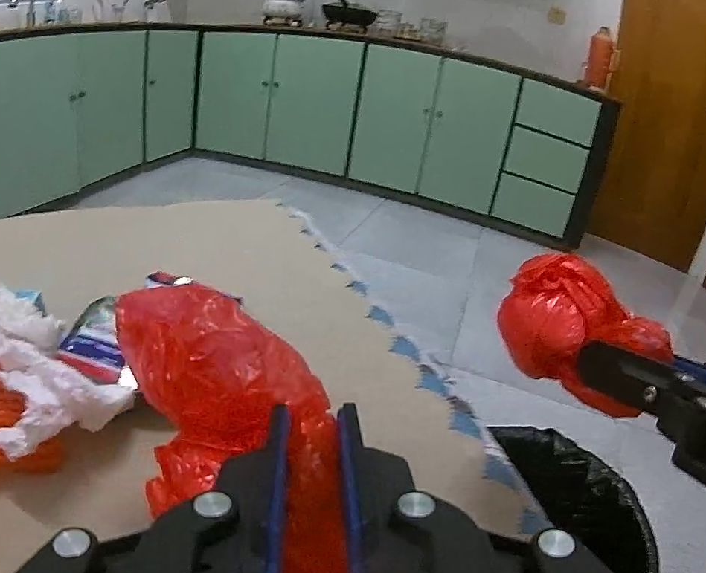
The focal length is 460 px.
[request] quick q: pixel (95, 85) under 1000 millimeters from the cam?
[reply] nope
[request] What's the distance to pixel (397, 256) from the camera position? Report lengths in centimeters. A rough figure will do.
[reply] about 168 centimeters
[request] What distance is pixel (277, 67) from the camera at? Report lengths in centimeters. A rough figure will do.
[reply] about 211 centimeters
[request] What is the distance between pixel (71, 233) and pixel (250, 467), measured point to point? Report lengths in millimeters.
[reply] about 394 millimeters
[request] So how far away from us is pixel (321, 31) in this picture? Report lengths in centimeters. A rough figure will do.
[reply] about 198 centimeters
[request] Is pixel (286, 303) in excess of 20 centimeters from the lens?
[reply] yep
